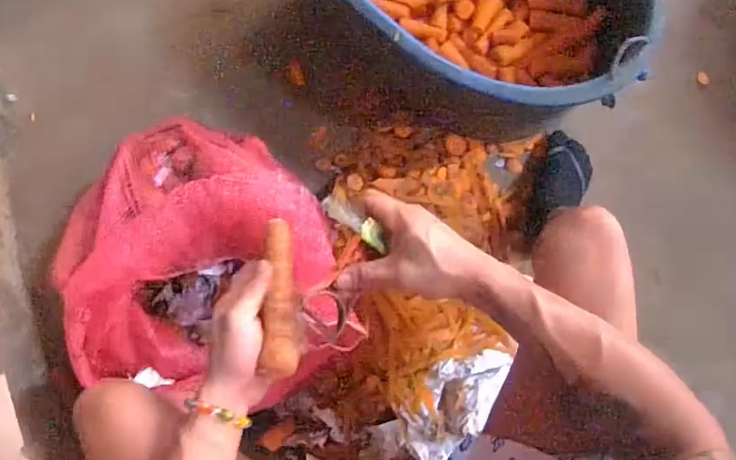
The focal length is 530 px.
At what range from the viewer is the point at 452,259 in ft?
1.485

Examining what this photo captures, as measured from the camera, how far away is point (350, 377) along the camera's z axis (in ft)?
2.667

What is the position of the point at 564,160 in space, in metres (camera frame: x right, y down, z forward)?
(0.365, -0.130, 0.930)

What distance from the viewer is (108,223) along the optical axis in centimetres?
71.5

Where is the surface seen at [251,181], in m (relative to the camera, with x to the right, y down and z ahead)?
(-0.163, -0.069, 0.735)

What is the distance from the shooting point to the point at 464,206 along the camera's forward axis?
0.930 m

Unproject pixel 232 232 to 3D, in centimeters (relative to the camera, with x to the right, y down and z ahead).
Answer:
(-18.8, 0.3, 72.5)

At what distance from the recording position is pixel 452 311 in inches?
31.54

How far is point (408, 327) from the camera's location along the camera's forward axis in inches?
30.11

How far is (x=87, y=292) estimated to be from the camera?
26.88 inches

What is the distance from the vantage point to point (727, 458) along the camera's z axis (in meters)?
0.301

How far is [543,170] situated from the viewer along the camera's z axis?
93.7cm
